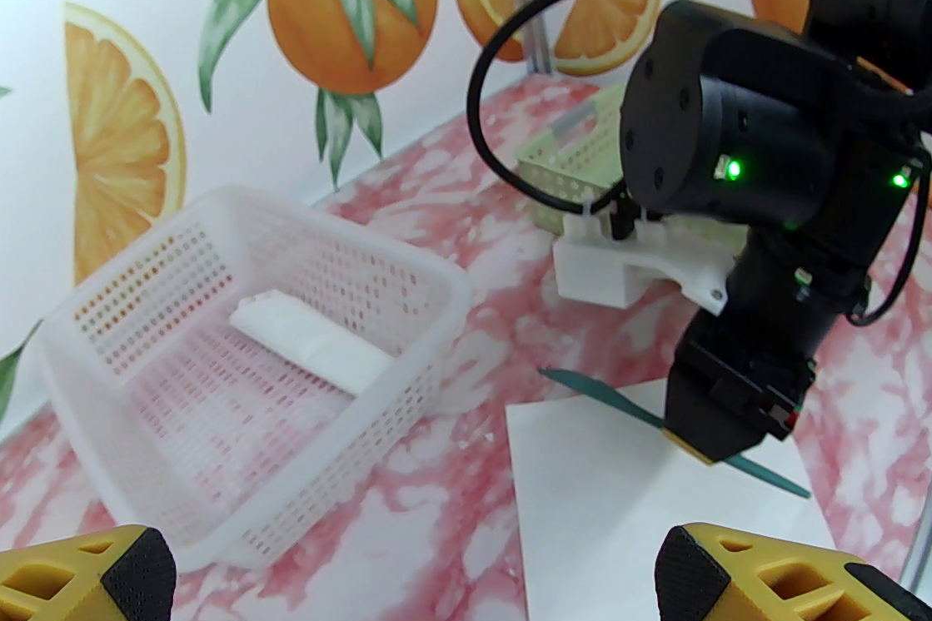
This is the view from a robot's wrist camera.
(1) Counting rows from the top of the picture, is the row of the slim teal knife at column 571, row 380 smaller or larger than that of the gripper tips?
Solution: The row number is smaller for the slim teal knife at column 571, row 380.
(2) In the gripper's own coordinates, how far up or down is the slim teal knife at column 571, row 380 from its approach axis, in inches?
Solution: It's 6.3 inches down.
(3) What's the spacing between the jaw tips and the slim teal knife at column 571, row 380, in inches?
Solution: 13.1 inches in a straight line.
